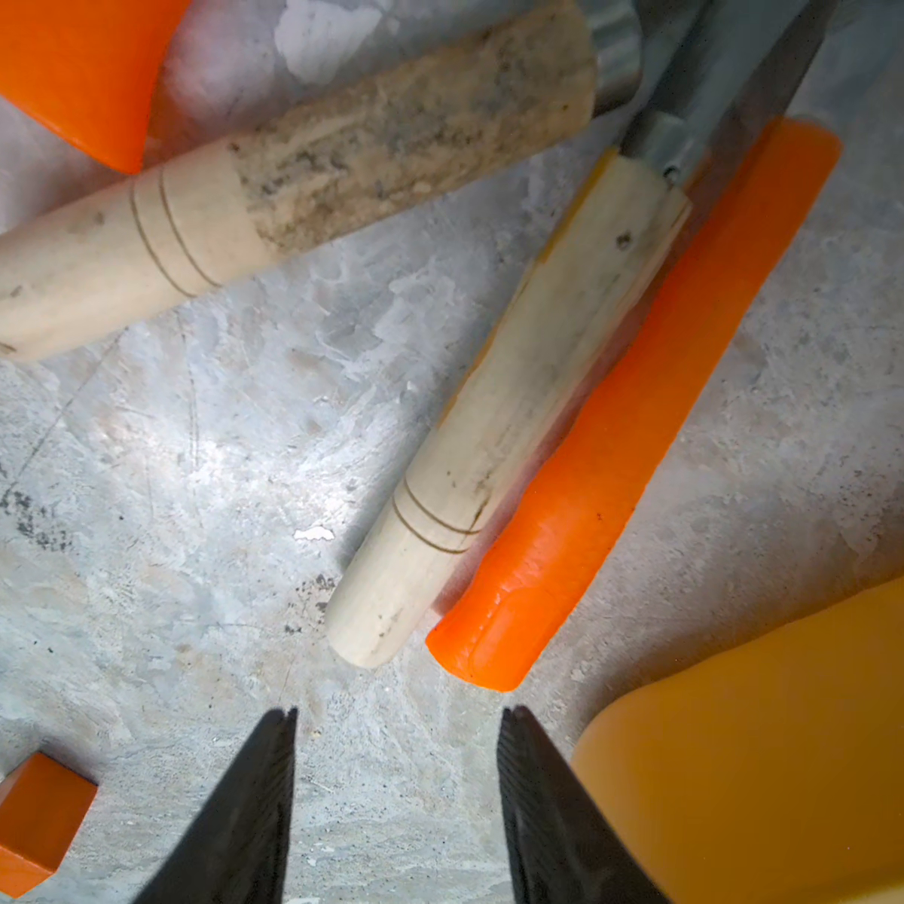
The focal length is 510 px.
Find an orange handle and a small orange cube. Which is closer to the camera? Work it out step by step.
Orange handle: pixel (542, 563), depth ~ 12.9 cm
Small orange cube: pixel (14, 845), depth ~ 18.0 cm
Comparison: 12.9 < 18.0
Closer: orange handle
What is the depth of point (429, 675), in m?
0.174
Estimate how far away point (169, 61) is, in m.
0.101
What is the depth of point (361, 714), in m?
0.184
